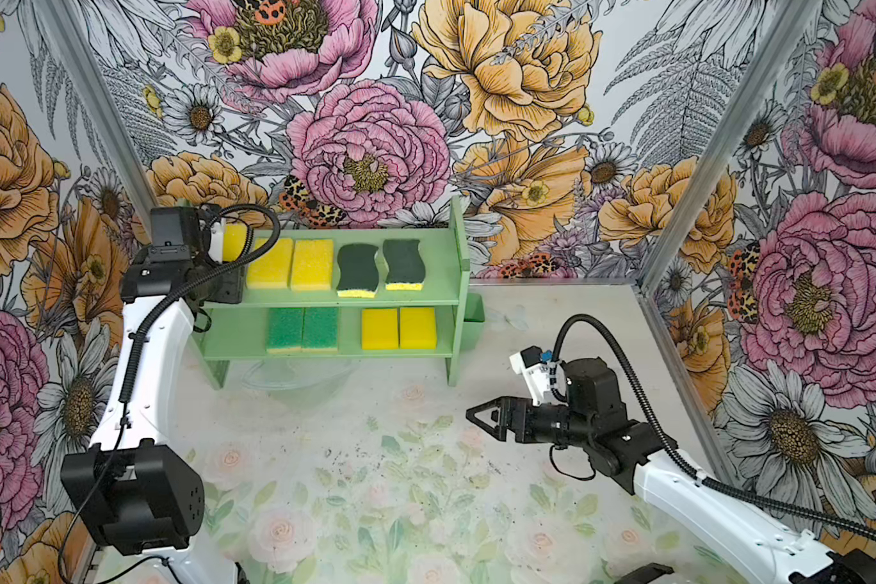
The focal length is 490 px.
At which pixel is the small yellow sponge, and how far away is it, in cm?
(379, 325), 96.0 cm
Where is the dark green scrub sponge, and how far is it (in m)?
(406, 273), 0.846 m
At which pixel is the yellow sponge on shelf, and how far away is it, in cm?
(417, 325), 96.2 cm
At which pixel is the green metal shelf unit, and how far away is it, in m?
(315, 295), 0.834 m
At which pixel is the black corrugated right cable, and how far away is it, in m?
(559, 355), 0.737 m
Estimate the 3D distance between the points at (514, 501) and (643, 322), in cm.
58.5
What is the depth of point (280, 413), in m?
1.004
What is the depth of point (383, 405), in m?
1.012
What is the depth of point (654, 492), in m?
0.562
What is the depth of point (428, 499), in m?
0.885
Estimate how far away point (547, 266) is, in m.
1.271
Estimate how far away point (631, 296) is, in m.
1.237
